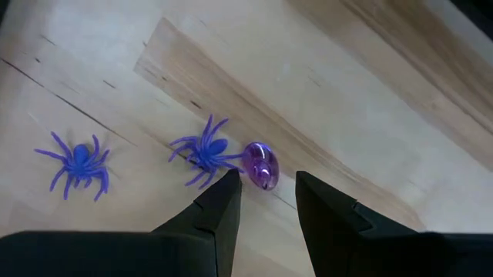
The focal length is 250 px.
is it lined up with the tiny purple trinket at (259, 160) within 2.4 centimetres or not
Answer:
Yep
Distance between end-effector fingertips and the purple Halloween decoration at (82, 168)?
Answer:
8.5 centimetres
